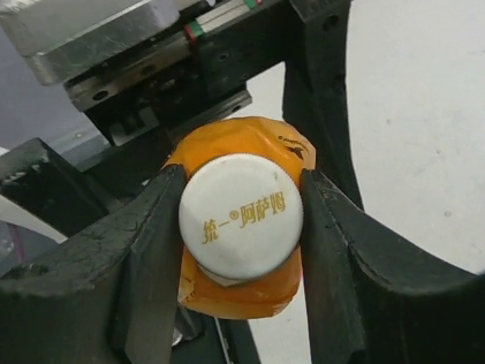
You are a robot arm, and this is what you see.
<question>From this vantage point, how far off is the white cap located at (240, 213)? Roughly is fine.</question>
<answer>0.12 m</answer>
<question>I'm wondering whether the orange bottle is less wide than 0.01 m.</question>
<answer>no</answer>
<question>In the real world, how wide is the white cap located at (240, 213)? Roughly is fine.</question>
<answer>0.03 m</answer>
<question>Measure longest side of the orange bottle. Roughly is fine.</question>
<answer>0.06 m</answer>
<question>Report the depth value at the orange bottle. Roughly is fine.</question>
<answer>0.12 m</answer>
